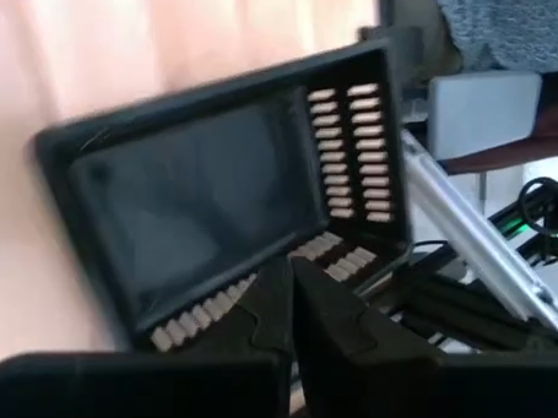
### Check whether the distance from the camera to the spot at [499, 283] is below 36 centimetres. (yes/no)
Yes.

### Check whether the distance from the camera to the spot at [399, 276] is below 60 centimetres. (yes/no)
Yes.

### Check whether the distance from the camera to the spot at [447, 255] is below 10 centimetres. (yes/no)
No.

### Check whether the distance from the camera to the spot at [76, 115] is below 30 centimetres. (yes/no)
Yes.

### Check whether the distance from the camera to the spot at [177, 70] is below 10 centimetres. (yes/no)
No.

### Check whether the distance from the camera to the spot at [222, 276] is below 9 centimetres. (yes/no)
No.

